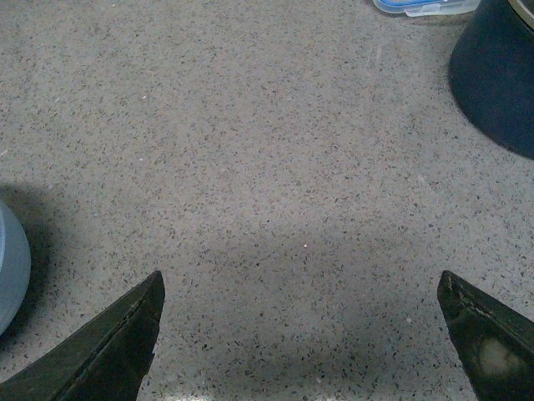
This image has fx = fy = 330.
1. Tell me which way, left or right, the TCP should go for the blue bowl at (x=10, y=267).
left
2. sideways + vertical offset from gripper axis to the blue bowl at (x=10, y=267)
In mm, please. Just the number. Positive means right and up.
[-148, -50]
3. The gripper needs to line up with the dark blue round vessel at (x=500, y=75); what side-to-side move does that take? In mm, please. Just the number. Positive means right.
+150
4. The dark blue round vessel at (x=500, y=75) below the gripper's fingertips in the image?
no
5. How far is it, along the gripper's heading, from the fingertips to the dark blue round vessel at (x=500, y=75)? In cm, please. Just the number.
16.3
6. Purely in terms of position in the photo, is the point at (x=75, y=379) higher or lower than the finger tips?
lower
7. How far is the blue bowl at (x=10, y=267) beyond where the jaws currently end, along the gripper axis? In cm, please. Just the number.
6.2
